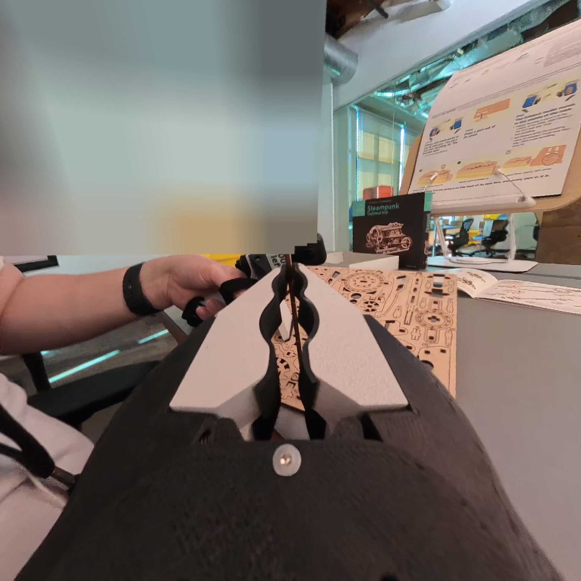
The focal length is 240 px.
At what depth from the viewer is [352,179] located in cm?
428.9

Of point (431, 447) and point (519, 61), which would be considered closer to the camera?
point (431, 447)

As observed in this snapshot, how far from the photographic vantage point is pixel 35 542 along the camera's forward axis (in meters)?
0.116

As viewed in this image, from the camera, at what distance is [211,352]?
8.0 cm

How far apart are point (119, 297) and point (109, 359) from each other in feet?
6.312

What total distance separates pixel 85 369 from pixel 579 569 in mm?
2242

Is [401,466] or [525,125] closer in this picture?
[401,466]

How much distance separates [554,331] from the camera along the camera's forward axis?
239 millimetres

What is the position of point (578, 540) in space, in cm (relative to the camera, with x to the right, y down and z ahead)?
(10.2, 8.8, 8.6)

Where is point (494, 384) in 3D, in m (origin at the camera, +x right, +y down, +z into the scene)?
(0.142, 0.065, 0.169)

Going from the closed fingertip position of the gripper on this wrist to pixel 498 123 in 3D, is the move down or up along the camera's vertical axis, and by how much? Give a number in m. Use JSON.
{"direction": "up", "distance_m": 0.336}

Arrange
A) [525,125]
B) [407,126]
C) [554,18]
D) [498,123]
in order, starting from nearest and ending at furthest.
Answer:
[525,125] → [498,123] → [554,18] → [407,126]

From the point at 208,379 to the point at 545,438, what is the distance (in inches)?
6.79

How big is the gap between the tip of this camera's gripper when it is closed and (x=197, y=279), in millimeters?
150

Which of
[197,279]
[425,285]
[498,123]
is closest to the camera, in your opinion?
[425,285]

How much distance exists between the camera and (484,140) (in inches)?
20.70

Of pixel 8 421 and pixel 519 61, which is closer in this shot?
pixel 8 421

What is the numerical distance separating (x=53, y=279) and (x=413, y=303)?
0.411m

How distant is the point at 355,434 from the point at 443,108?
32.43 inches

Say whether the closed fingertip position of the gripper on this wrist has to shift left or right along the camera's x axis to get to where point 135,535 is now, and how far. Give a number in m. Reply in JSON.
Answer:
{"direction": "left", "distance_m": 0.024}

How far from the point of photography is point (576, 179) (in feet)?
1.360

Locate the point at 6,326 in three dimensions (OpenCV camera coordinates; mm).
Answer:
(-320, 40, 275)

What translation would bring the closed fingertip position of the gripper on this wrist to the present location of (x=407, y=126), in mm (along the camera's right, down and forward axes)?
(2378, -3328, 4799)

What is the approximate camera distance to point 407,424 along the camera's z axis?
6.0 centimetres

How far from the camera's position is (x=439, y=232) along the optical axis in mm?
637

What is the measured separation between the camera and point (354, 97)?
312.4 centimetres

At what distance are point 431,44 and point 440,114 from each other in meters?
2.851
